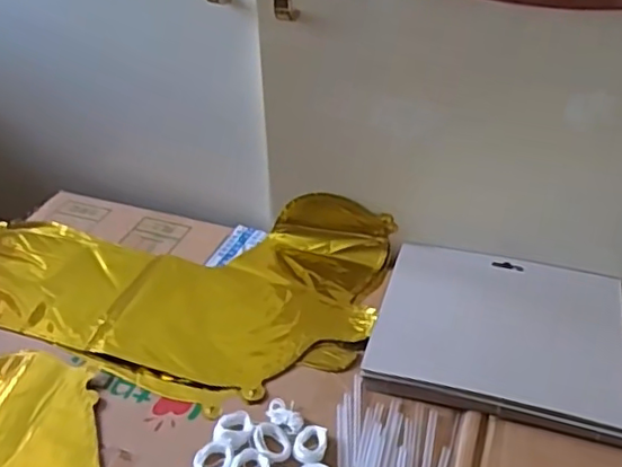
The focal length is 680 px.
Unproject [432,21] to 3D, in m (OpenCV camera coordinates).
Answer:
(0.128, -0.223, 0.708)

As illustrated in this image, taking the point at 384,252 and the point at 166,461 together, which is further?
the point at 384,252

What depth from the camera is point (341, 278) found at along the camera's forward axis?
2.055 ft

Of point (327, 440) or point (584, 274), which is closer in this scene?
point (327, 440)

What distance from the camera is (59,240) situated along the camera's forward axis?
2.237 feet

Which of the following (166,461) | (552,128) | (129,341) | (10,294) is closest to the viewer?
(166,461)

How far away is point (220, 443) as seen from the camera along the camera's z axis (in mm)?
477

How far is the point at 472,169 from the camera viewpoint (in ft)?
2.416

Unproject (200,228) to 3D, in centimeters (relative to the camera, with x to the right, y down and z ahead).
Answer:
(-11.5, -0.5, 70.1)

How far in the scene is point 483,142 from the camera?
0.730m

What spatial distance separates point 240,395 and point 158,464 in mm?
79

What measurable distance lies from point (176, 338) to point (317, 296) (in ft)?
0.418

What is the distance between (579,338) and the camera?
0.533 metres

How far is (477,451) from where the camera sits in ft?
1.569

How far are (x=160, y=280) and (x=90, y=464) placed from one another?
195 millimetres

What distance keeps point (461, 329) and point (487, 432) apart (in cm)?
8.7

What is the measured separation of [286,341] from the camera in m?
0.562

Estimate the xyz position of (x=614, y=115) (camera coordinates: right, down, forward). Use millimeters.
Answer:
(309, -120, 683)

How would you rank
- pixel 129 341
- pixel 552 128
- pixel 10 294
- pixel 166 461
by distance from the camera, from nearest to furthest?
pixel 166 461
pixel 129 341
pixel 10 294
pixel 552 128

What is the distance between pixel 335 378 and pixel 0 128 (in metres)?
0.617

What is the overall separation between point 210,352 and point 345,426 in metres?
0.131

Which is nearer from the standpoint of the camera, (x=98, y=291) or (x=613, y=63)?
(x=98, y=291)

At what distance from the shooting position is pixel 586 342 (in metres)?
0.529
